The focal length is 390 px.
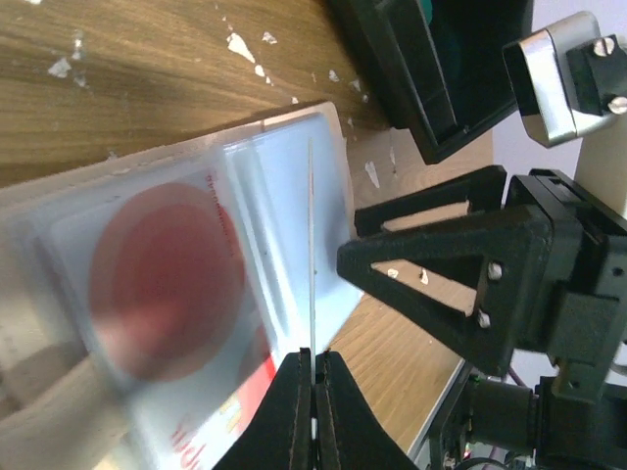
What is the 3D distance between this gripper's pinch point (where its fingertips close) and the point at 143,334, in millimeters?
49

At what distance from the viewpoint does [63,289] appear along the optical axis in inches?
3.59

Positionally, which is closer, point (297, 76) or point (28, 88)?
point (28, 88)

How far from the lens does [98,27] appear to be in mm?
99

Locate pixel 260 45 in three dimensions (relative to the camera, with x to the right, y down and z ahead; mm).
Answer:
(-20, -76, 150)

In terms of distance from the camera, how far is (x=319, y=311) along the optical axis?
0.592 feet

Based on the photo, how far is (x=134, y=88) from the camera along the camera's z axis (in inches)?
4.24

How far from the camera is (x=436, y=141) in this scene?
22.4cm

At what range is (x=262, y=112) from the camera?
0.496 feet

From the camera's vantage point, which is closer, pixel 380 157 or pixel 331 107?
pixel 331 107

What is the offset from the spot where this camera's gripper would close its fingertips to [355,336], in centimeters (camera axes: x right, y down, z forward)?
(2.3, 2.1, 12.1)

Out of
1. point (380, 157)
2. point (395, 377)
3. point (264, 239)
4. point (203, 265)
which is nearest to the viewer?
point (203, 265)

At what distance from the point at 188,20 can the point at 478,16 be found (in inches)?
9.13

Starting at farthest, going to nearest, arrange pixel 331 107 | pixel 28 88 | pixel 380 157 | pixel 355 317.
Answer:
pixel 380 157
pixel 355 317
pixel 331 107
pixel 28 88

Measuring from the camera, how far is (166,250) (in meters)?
0.112

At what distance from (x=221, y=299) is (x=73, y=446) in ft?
0.182

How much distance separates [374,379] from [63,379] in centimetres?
18.5

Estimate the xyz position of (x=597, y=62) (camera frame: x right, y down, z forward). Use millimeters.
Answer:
(91, -56, 121)

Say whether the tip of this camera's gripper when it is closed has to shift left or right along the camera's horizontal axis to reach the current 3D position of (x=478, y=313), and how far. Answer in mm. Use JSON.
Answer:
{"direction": "right", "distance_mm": 63}

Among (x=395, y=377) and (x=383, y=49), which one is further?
(x=395, y=377)

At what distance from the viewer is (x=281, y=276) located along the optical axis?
0.517ft

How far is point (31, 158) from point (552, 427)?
0.411 m

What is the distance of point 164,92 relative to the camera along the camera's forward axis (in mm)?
115

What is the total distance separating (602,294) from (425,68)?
128 millimetres

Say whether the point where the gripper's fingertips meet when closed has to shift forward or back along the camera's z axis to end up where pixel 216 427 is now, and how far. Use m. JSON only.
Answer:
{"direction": "forward", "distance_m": 0.031}

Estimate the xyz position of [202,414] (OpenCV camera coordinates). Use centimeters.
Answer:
(-3.5, 5.6, 12.1)

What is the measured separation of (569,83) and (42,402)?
180 millimetres
